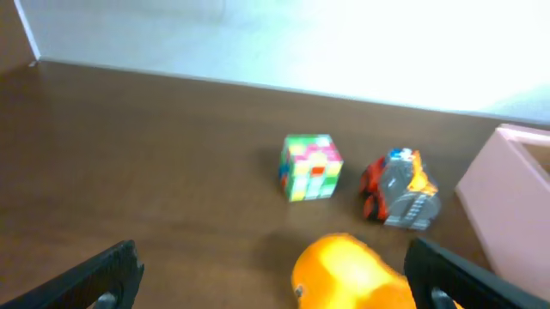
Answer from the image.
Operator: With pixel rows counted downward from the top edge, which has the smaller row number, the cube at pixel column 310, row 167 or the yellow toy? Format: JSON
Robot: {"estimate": "the cube"}
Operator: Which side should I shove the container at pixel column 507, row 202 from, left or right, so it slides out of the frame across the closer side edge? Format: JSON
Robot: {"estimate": "left"}
